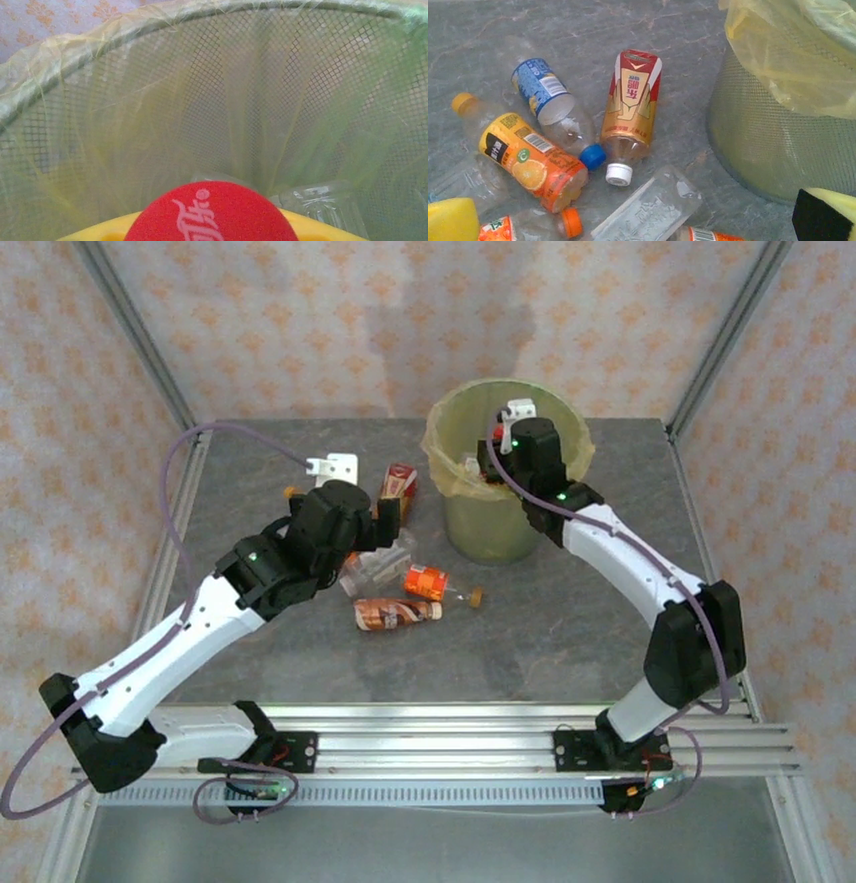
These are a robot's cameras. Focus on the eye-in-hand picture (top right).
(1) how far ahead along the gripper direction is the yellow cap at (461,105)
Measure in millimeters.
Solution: 296 millimeters.
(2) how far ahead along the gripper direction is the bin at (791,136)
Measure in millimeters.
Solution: 179 millimeters.
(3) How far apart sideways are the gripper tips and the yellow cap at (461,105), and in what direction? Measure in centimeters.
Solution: 22.6 centimeters to the left.
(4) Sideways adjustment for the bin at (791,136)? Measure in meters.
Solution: 0.143 meters to the right.
